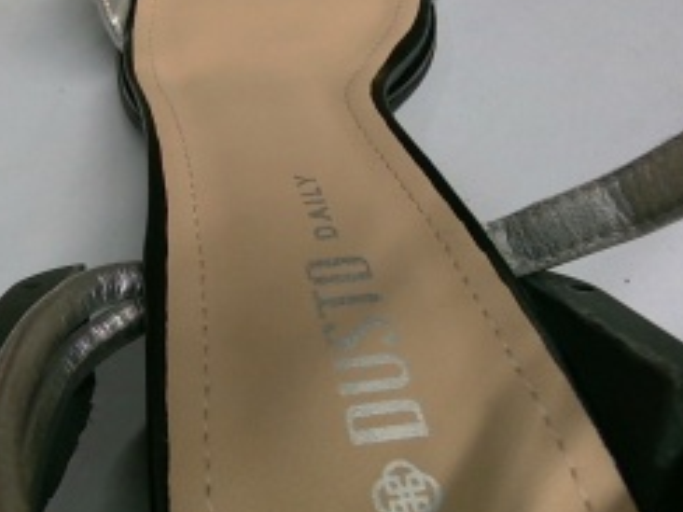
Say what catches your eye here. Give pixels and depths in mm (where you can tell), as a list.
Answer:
- silver ankle strap (34,359)
- insole (309,275): 82 mm

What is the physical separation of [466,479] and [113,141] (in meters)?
0.125

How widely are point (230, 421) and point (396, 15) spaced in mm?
121

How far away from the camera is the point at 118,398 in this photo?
0.111 metres

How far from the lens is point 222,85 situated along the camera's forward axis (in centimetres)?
12.4

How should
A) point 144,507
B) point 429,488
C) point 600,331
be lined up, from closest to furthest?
1. point 429,488
2. point 600,331
3. point 144,507

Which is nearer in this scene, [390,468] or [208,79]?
[390,468]

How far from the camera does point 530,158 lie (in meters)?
0.172

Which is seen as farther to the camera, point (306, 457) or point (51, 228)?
point (51, 228)

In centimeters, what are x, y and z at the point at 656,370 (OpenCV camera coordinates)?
(3.6, 1.3, 7.6)

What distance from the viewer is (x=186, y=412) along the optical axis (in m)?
0.067

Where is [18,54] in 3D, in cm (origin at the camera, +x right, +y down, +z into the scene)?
(-9.2, -5.8, 16.1)

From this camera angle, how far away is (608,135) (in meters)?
0.180

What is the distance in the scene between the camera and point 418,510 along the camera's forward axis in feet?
0.202

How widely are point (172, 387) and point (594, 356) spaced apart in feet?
0.179

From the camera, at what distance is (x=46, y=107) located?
15.4cm

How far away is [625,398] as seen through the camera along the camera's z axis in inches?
3.13

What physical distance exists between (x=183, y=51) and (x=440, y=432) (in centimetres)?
10.8
